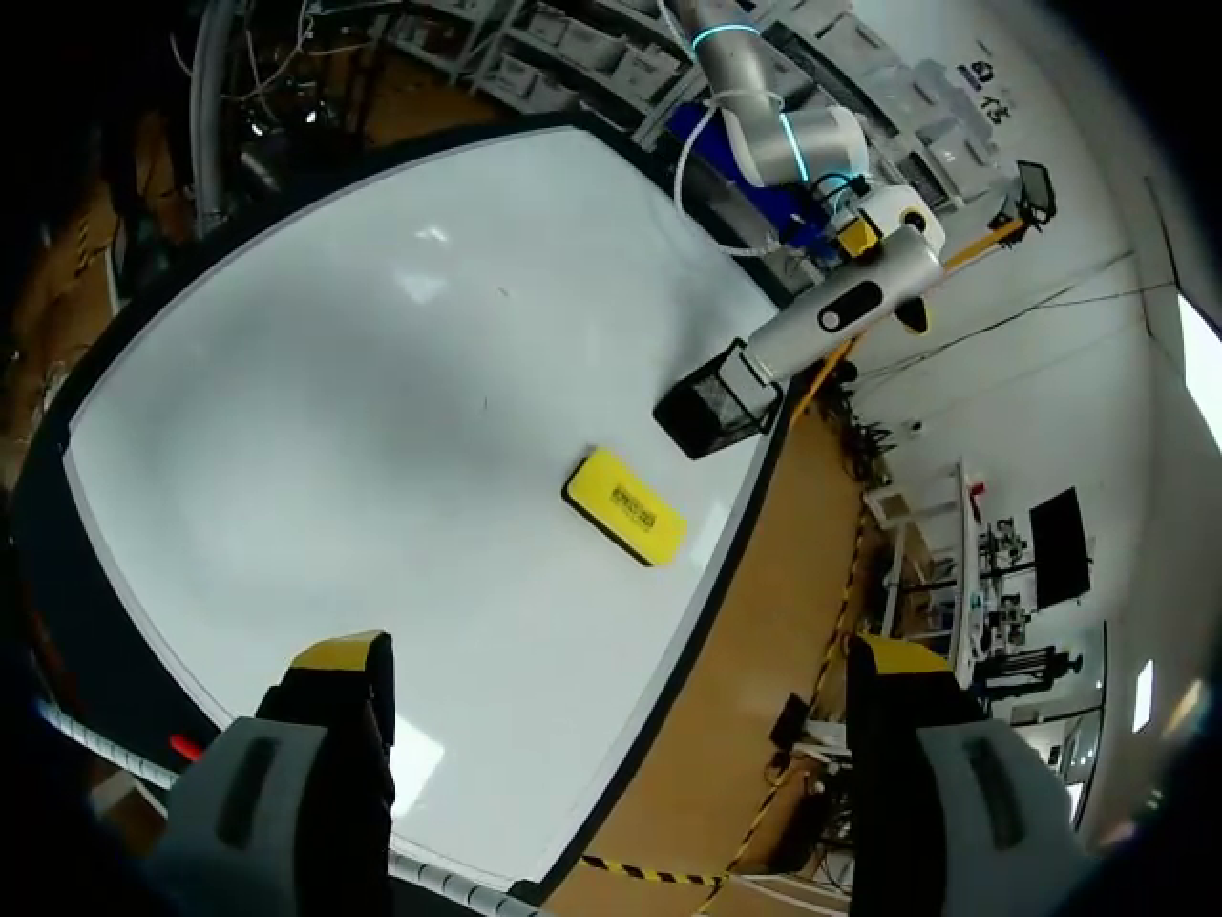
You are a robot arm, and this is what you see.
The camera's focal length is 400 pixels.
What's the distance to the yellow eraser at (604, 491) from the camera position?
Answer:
About 329mm
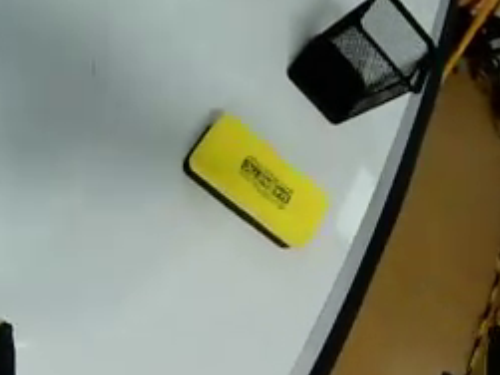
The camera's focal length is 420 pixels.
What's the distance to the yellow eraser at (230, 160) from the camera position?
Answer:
About 297mm
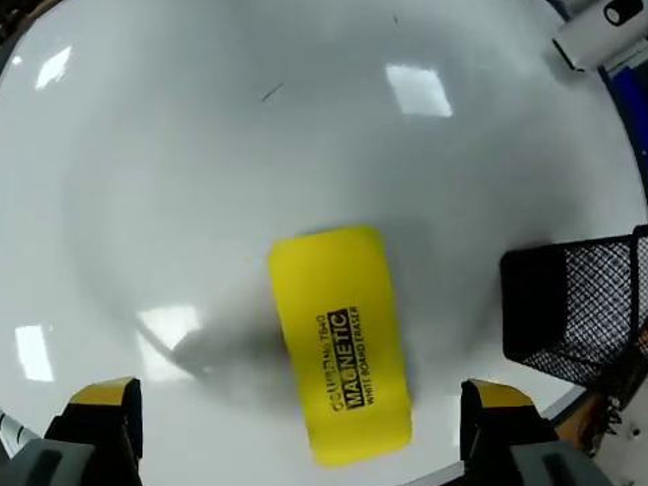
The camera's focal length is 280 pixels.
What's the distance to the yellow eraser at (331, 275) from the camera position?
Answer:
About 119mm
